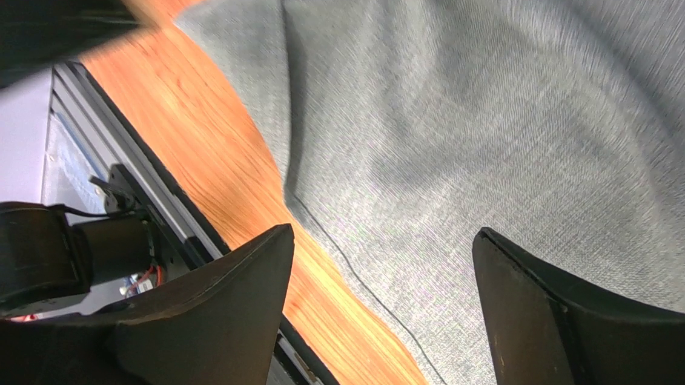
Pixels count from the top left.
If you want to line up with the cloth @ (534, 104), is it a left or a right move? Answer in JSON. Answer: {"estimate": "right"}
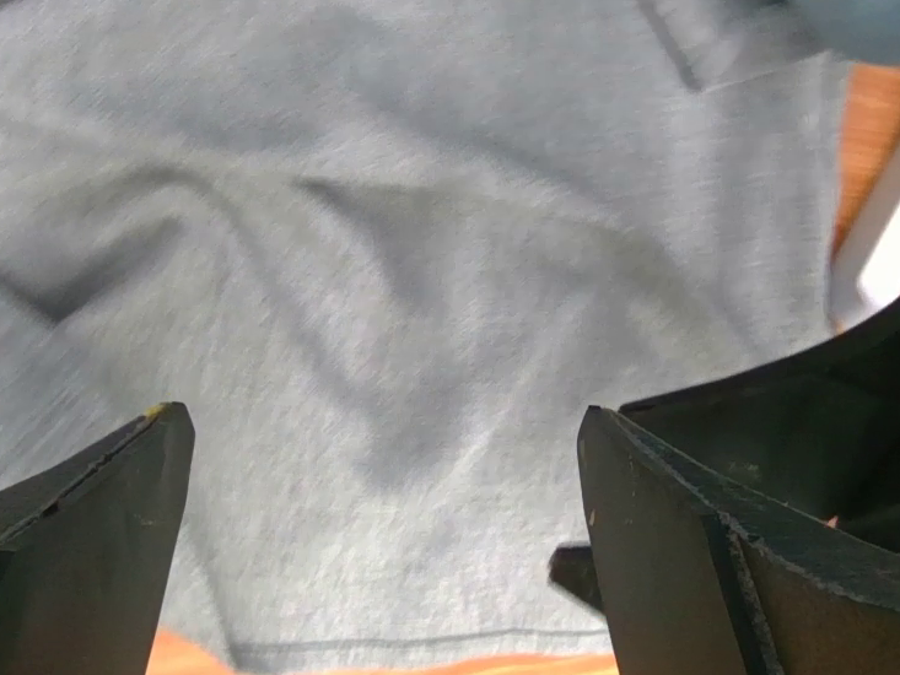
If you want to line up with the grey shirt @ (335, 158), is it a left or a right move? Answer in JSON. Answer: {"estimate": "left"}
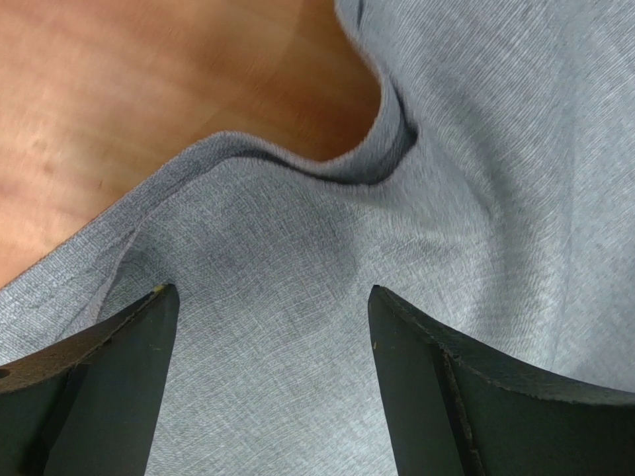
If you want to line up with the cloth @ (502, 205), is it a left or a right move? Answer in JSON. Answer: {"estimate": "right"}
